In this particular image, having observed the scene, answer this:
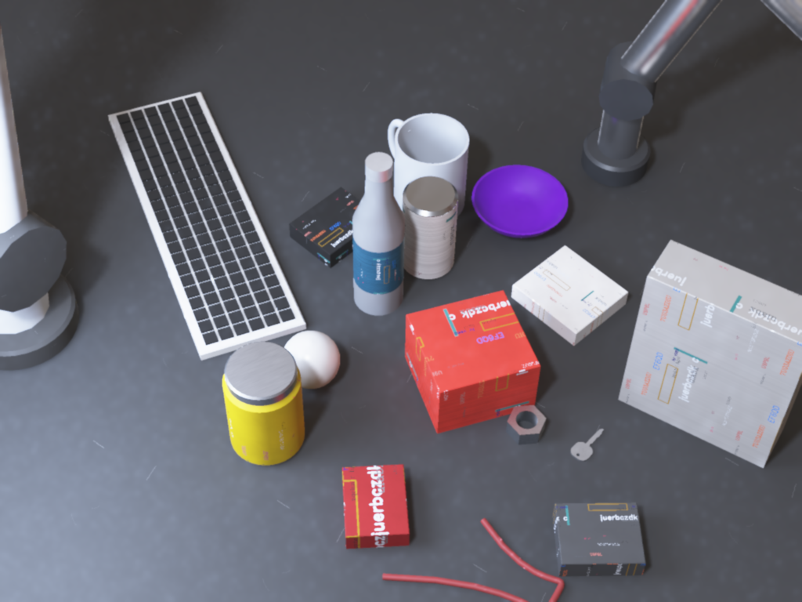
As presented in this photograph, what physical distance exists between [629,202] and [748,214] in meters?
0.153

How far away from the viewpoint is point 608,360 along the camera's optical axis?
163.8 cm

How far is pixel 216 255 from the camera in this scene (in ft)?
5.613

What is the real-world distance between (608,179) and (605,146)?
1.76 inches

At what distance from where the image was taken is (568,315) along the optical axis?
1649 millimetres

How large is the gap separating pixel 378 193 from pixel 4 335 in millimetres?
468

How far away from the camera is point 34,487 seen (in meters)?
1.516

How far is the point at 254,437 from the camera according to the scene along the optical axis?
1.491 metres

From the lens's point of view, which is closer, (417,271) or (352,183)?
(417,271)

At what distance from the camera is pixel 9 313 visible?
62.10 inches

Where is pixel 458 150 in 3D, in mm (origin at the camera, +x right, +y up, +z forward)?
(73, 190, 1762)

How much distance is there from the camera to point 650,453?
1.556 metres

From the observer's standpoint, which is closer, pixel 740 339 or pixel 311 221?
pixel 740 339

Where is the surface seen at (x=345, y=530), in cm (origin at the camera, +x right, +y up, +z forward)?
(-5.8, -24.1, 145.9)

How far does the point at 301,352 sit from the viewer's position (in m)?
1.560

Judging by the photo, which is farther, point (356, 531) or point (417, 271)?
point (417, 271)

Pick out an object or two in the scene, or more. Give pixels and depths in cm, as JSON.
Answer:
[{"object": "bottle", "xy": [378, 241], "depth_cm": 157.2}, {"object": "keyboard", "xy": [205, 226], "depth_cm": 174.0}]

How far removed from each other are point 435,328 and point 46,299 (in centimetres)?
45.8
